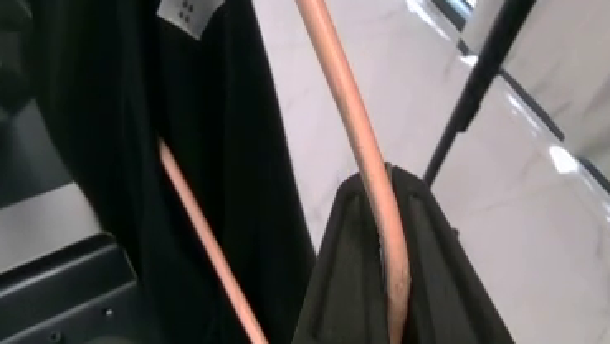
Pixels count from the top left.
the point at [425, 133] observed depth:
1.7 m
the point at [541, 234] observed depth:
1.5 m
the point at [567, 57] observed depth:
1.7 m
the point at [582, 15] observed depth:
1.7 m
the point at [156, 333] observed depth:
0.4 m
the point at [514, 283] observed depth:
1.4 m
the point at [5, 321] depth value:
0.4 m
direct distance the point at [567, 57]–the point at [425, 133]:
0.6 m
